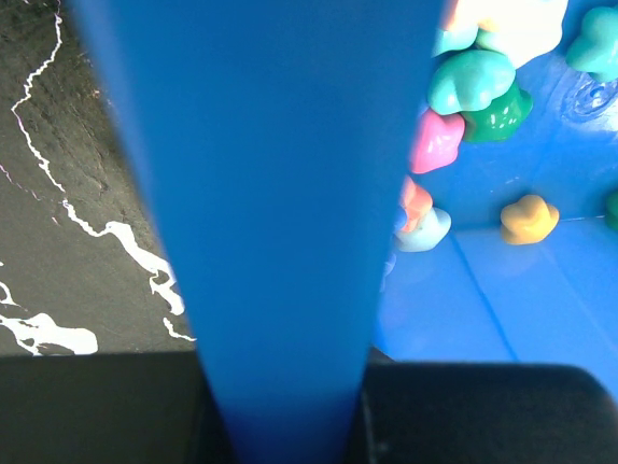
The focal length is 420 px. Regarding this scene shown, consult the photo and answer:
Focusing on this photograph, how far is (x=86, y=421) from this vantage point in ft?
0.12

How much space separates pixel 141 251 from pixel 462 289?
5.06 inches

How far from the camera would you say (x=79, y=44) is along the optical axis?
0.406 ft

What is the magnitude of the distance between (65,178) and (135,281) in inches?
1.94

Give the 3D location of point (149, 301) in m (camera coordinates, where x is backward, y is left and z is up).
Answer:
(-0.177, 0.068, -0.030)

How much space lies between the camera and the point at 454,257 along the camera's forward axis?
0.18m

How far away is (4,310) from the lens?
16.0 cm

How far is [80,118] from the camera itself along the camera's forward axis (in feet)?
0.44

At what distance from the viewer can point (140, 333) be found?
0.602ft

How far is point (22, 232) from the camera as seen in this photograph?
14.7 centimetres

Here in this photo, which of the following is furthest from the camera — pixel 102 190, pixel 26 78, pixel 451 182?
pixel 451 182

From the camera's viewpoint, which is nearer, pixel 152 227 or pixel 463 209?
pixel 152 227

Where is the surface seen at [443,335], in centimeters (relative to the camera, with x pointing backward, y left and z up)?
(-15.9, -5.1, -3.9)

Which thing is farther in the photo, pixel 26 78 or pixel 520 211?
pixel 520 211

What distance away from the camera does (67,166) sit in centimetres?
14.0

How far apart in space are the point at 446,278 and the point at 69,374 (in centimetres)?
15.2

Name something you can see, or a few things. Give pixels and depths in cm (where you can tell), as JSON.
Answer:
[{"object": "candies", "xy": [474, 79], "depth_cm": 13.0}, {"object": "blue plastic bin", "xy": [269, 166]}]
